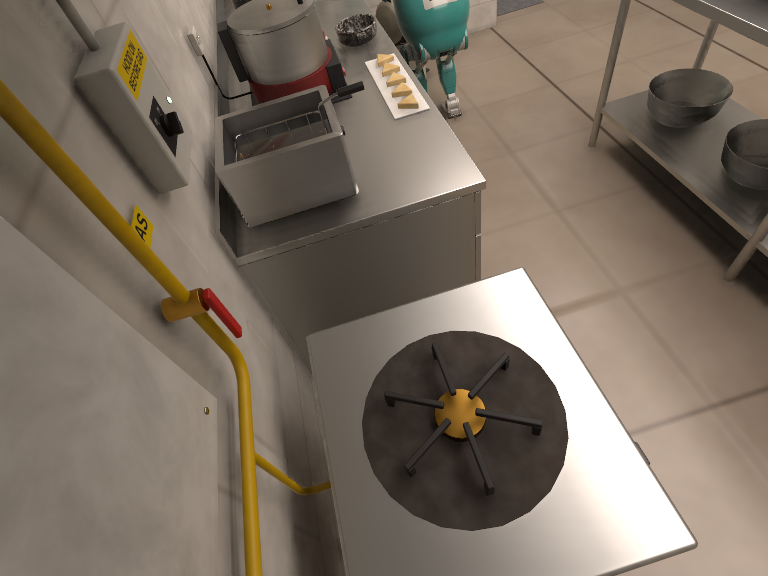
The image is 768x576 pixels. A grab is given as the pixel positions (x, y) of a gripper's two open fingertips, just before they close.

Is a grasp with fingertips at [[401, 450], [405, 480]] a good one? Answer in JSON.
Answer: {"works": false, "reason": "off_balance"}

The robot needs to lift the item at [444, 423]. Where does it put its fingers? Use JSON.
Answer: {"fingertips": [[405, 451], [445, 451]]}

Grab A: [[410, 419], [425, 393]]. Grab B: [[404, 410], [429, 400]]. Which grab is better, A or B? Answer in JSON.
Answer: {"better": "A", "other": "slips"}

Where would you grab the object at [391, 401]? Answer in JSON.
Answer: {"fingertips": [[415, 418], [418, 392]]}

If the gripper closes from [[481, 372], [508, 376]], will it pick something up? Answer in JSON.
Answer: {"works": true}

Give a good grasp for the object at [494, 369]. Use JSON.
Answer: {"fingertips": [[477, 372], [498, 392]]}

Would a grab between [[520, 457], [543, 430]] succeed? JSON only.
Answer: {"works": false, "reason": "off_balance"}

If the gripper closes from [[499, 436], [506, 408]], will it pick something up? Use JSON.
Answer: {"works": true}

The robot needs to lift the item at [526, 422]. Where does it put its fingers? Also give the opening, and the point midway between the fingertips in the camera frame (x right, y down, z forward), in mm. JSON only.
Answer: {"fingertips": [[495, 436], [517, 410]], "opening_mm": 68, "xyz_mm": [231, 255, 816]}

